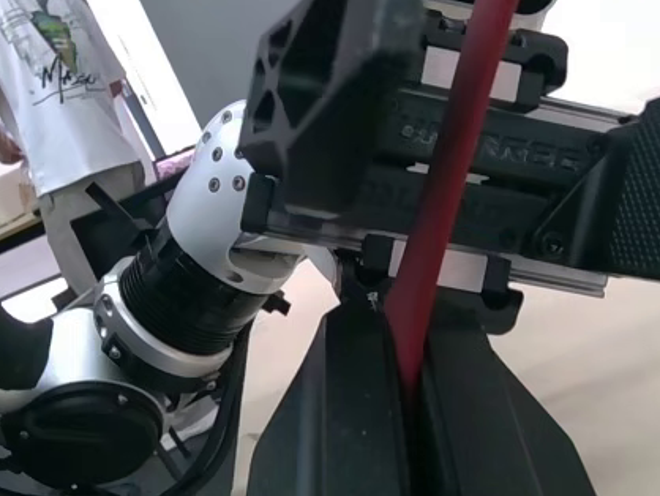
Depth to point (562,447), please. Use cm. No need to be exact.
Point (562,447) sits about 7 cm away.
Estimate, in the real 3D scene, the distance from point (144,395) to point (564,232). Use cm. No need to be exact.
Just about 21 cm.
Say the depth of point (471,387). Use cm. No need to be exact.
I'd estimate 7 cm.
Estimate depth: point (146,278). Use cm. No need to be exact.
26 cm or so.
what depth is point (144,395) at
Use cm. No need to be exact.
It's 27 cm away.
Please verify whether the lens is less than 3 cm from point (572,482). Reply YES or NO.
NO.
